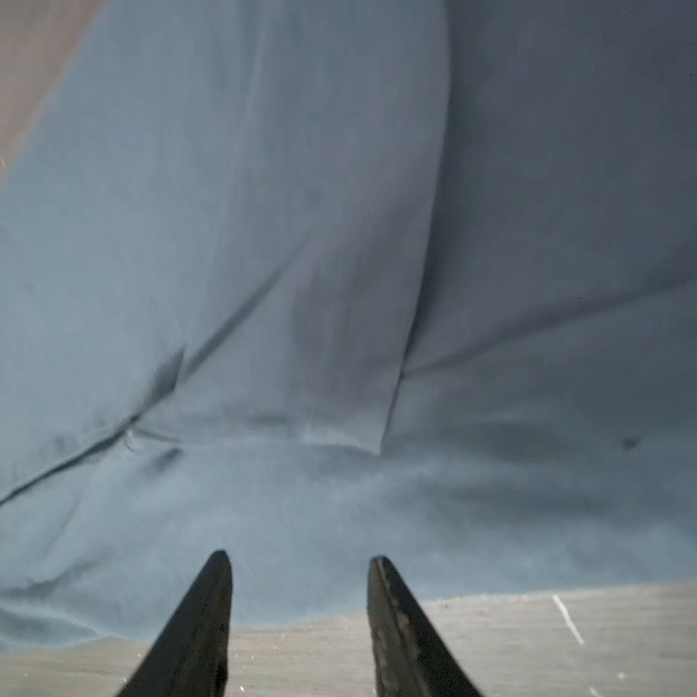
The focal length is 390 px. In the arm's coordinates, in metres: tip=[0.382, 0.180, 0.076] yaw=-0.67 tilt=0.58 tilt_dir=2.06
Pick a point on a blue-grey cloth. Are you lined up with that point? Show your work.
Blue-grey cloth: at (426, 281)
Going straight down, the gripper lands at: (378, 464)
Offset right in the picture ≈ 0.012 m
Offset up in the picture ≈ 0.062 m
Picture right, in the arm's axes = (cos(yaw), sin(yaw)) = (cos(-0.67), sin(-0.67)) = (0.784, -0.621)
Picture up, in the arm's axes = (-sin(yaw), cos(yaw)) = (0.621, 0.784)
Move = offset right * picture right + offset up * picture up = 0.012 * (0.784, -0.621) + 0.062 * (0.621, 0.784) = (0.048, 0.041) m
Goal = tip + move = (0.382, 0.180) + (0.048, 0.041) = (0.430, 0.221) m
Length of the move = sqrt(0.048^2 + 0.041^2) = 0.063 m
Lined up (within 0.02 m)? 0.063 >= 0.02, so no
